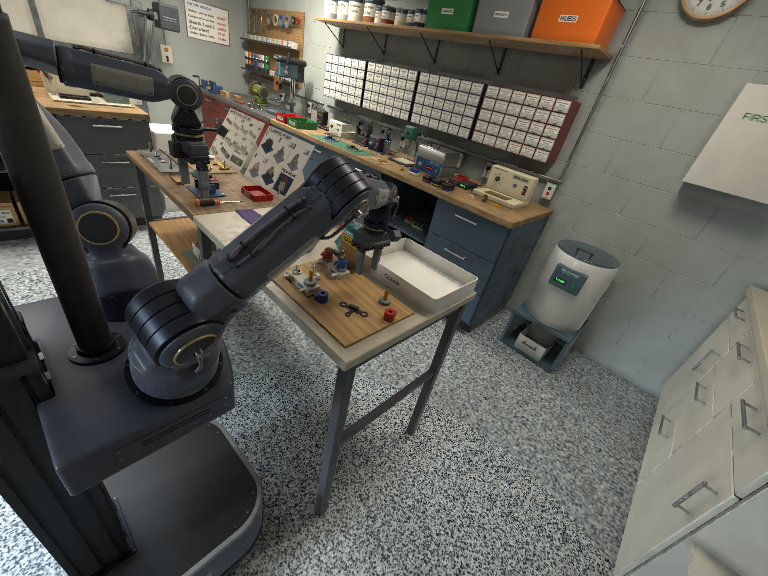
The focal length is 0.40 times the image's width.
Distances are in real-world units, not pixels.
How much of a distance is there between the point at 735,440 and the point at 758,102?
1556mm

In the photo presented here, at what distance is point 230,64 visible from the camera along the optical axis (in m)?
4.483

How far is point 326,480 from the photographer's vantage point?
3.674 ft

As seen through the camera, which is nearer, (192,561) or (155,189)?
(192,561)

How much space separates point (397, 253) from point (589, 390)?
1.749 m

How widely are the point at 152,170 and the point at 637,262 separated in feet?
9.359

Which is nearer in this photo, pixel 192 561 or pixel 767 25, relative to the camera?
pixel 192 561

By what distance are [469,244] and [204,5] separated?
4.569 metres

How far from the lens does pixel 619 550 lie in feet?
4.125

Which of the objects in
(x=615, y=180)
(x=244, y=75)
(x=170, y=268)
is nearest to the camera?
(x=615, y=180)

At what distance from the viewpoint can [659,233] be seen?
6.565 ft

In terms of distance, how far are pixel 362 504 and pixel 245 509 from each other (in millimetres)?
499

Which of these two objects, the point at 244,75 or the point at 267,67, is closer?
the point at 267,67

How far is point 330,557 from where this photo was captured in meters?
1.166

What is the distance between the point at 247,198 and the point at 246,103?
306.9 centimetres

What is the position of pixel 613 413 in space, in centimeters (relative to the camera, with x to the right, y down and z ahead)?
(142.7, 78.0, 203.6)

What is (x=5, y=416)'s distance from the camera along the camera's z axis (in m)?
0.525

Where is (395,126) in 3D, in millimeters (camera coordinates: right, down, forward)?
(111, -1553, 3149)

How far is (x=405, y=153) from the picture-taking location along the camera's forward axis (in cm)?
315.2

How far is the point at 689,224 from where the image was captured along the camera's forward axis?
1898mm

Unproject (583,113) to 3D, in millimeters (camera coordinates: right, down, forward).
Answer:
(1282, -1122, 2105)

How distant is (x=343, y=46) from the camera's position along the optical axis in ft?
10.918

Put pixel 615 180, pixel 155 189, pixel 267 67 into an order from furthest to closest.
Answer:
pixel 267 67 > pixel 155 189 > pixel 615 180
